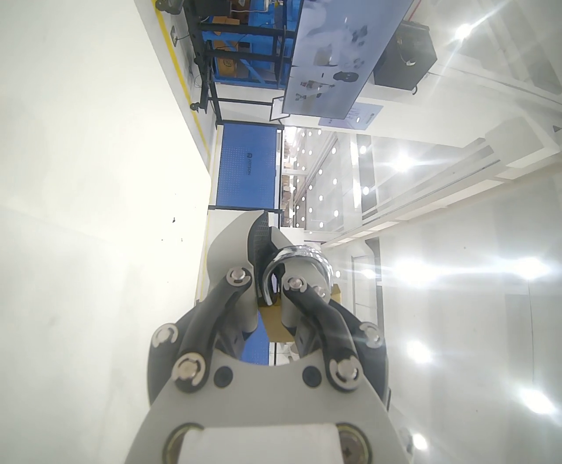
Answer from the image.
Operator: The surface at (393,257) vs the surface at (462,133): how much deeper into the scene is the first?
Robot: 1.79 m
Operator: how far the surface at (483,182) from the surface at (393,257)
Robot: 2.55 m
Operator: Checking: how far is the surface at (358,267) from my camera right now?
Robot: 6.23 m
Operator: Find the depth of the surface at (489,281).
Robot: 3.60 m
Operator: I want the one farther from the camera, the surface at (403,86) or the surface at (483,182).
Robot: the surface at (483,182)
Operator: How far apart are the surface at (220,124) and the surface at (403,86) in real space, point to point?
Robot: 2.89 m
